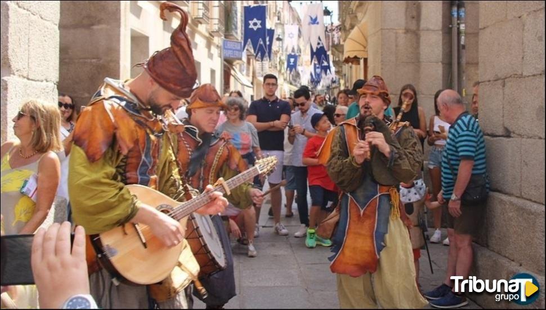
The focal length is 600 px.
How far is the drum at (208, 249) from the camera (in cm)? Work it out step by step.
Endpoints: (193, 213), (216, 272)
True size ~ 34.1 cm
Size in the image = sqrt((216 - 193)**2 + (272 - 213)**2) = 63 px
Distance = focal length * true size / size in the image = 600 * 34.1 / 63 = 324.8 cm
